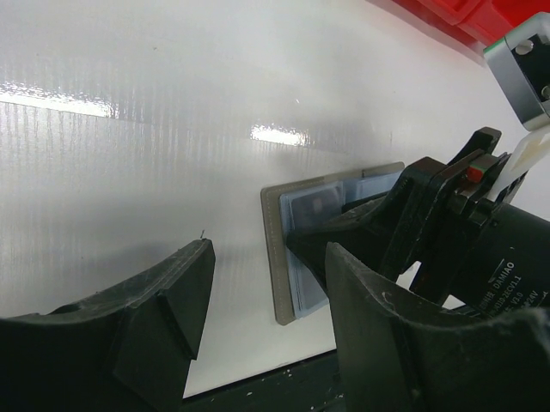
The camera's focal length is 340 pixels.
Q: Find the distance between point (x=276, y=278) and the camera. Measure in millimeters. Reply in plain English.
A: The distance from the camera to point (x=276, y=278) is 246 mm.
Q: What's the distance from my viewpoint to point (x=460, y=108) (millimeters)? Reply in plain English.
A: The range from the camera to point (x=460, y=108) is 376 mm.
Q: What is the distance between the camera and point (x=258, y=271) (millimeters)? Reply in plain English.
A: Point (x=258, y=271) sits 237 mm from the camera.
